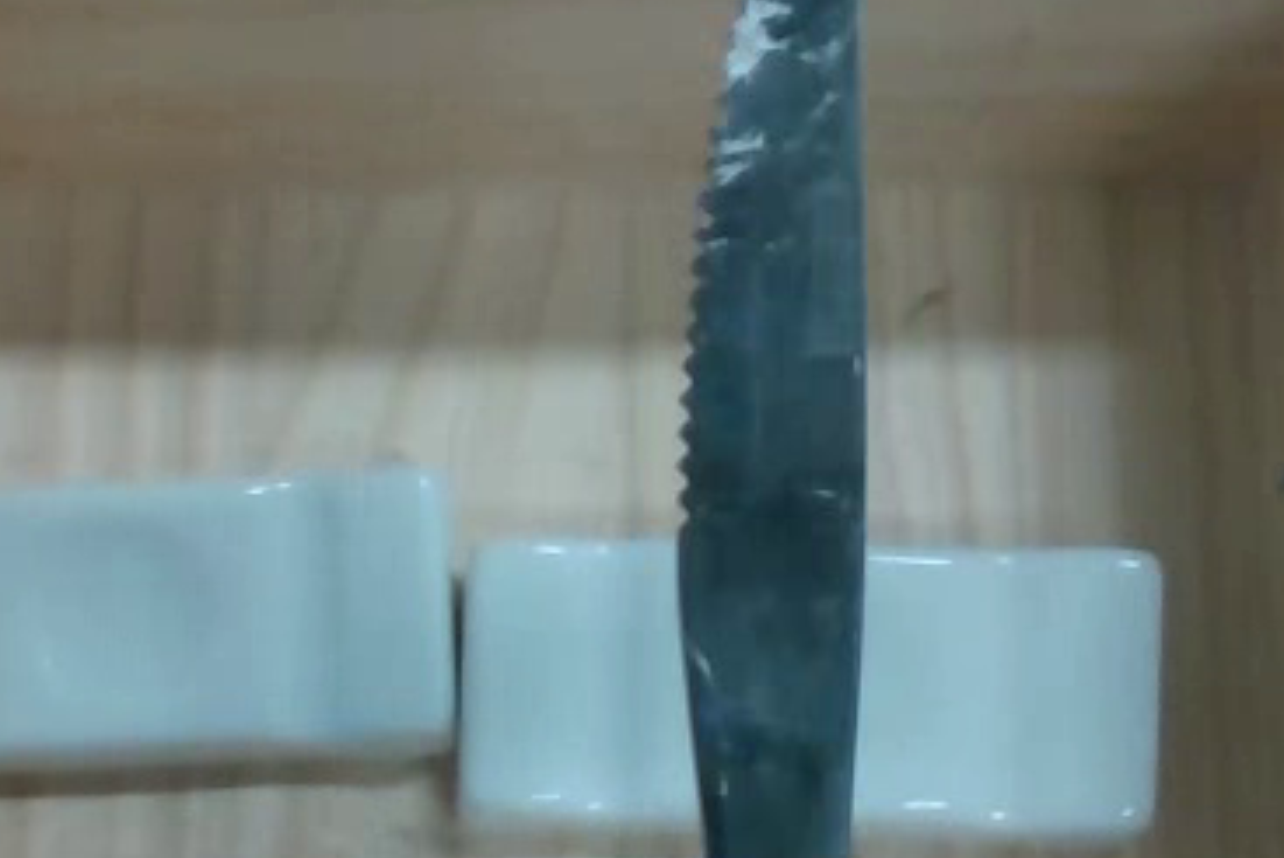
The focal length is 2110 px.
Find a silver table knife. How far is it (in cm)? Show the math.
Location: (774, 548)
Edges: (687, 479), (865, 479)
Apparent span = 865 - 687 = 178 px
Physical span ~ 1.4 cm
Depth = focal length * physical span / apparent span = 2110 * 1.4 / 178 = 16.6 cm
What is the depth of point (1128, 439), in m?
0.35
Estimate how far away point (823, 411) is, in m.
0.17
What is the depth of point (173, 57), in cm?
33.0
